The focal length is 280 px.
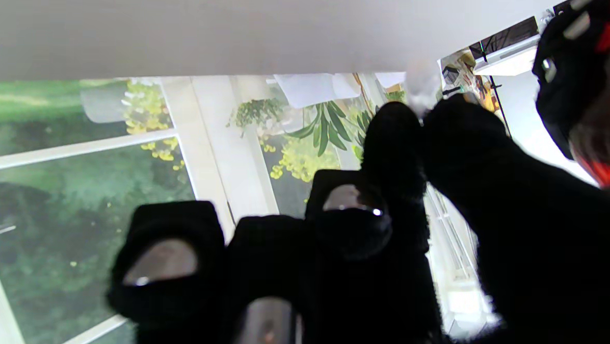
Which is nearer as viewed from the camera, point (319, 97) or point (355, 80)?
point (319, 97)

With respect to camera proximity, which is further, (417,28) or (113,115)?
(417,28)

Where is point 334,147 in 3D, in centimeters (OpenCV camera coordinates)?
(6.5, -5.4, 62.6)

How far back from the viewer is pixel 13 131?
295mm

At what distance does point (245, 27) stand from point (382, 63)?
0.481 m

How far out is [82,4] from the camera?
0.735ft

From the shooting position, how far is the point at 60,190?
0.316 meters

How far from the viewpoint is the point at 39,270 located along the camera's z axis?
29.7cm

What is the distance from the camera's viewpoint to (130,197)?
0.363 metres

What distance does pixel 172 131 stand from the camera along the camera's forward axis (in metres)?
0.407

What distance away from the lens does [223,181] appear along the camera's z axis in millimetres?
449

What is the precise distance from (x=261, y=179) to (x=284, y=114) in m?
0.135

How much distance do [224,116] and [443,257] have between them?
82.1 cm

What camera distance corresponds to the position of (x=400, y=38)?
1.878ft

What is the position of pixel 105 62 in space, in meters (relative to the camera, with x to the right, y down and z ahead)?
(-0.227, -0.125, 0.317)

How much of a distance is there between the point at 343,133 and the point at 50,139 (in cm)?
51.2

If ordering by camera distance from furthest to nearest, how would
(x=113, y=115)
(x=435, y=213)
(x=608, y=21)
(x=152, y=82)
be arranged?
(x=435, y=213) → (x=152, y=82) → (x=113, y=115) → (x=608, y=21)

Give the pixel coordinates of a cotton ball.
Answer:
[421,87]
